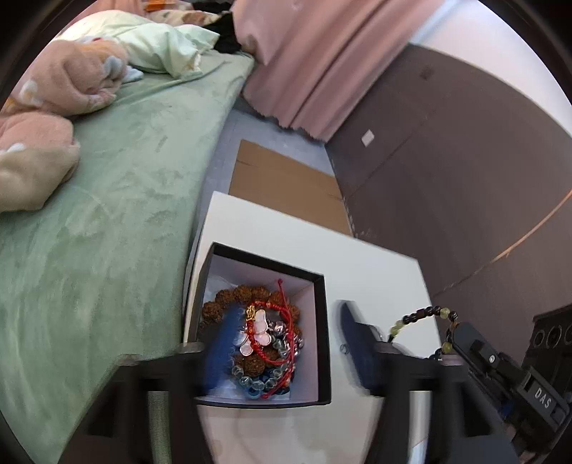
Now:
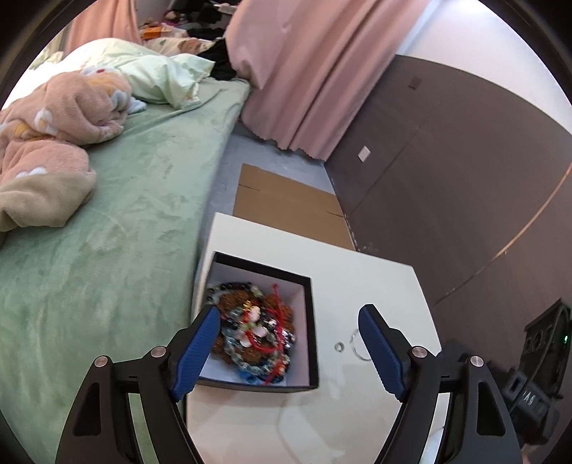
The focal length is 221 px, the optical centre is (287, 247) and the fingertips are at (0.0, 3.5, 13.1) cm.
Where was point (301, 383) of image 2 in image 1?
[310, 396]
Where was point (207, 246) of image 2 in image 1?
[202, 229]
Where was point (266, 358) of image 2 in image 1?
[270, 369]
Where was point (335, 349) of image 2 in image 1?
[341, 352]
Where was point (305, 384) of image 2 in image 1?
[314, 398]
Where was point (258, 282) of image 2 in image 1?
[261, 277]
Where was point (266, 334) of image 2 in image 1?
[272, 341]
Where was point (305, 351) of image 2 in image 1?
[314, 359]
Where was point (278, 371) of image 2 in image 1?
[285, 382]
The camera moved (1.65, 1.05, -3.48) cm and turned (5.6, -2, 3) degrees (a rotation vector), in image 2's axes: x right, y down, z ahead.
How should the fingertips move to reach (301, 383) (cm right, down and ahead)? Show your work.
Same point in image 1: (310, 396)
Lens distortion: too large to triangulate
Depth by eye ≈ 17.1 cm
Right of the camera ≈ 1.3 cm
Down from the camera ≈ 12.2 cm
From the fingertips = (right, down, depth) − fingertips = (1.3, 12.2, 17.1) − (0.0, 3.5, 13.1) = (1.3, 8.7, 4.0) cm
Between the fingers? no
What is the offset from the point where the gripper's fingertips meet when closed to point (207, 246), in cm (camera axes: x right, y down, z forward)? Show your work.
Same point in image 1: (202, 229)
Lens distortion: small
With the camera's turn undone = (202, 229) rotated by (-5.6, 2, -3) degrees = (211, 255)
Disparity in y = 255 − 246 = 9 px, too small to triangulate
Depth by eye ≈ 26.4 cm
Right of the camera ≈ -10.1 cm
Down from the camera ≈ -0.2 cm
From the fingertips = (right, down, depth) − fingertips = (-10.1, -0.2, 26.4) − (0.0, 3.5, 13.1) = (-10.1, -3.7, 13.3) cm
Between the fingers? no
